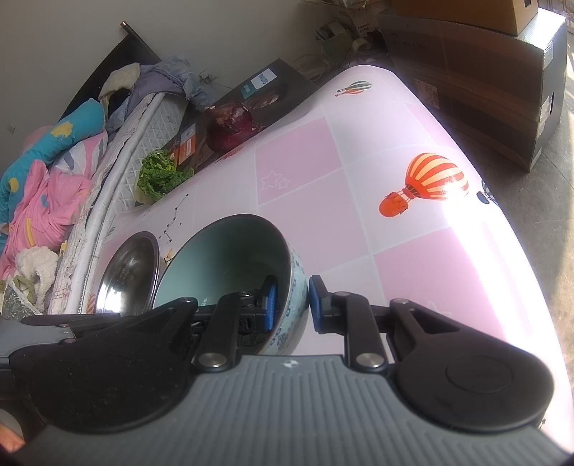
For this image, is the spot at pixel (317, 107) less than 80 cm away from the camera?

yes

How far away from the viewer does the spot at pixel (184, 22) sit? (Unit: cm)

116.9 cm

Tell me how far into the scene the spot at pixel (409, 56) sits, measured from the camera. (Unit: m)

0.668 m

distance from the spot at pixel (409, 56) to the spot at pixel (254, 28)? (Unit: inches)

41.6 in

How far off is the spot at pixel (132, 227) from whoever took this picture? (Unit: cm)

44.4 cm

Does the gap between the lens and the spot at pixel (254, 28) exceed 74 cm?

yes

